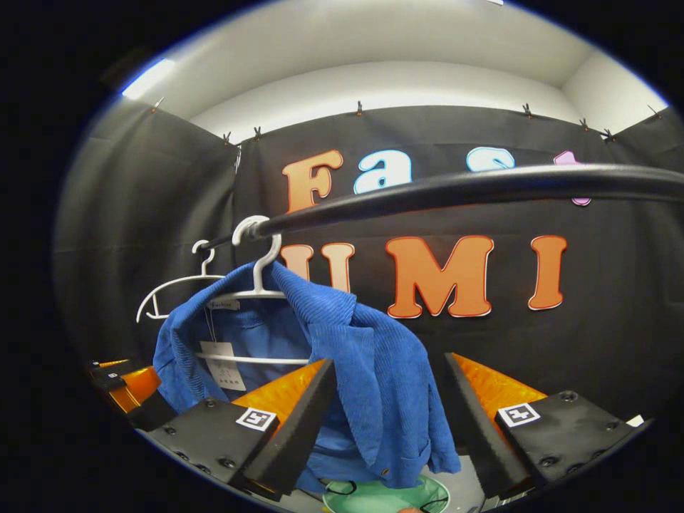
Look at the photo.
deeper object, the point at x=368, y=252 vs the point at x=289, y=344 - The point at x=368, y=252
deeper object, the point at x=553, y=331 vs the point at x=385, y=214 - The point at x=553, y=331
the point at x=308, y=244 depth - 886 mm
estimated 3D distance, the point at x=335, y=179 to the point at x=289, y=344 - 748 mm
